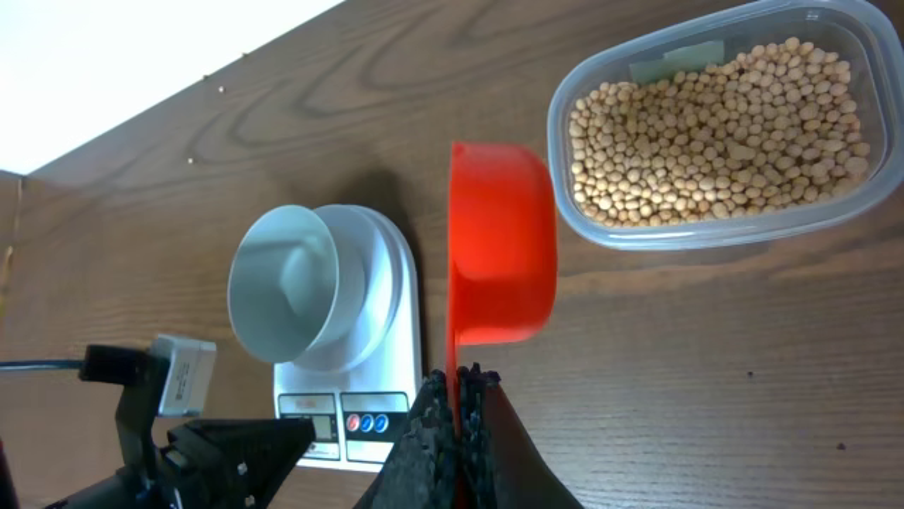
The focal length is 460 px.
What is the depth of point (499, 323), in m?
0.097
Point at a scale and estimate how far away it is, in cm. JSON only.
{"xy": [349, 383], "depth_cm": 37.4}
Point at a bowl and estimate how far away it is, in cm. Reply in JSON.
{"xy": [849, 28], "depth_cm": 21.9}
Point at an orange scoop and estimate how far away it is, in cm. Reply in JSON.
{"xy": [513, 280], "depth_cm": 9.6}
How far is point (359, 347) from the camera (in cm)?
35.7
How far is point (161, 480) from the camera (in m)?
0.245
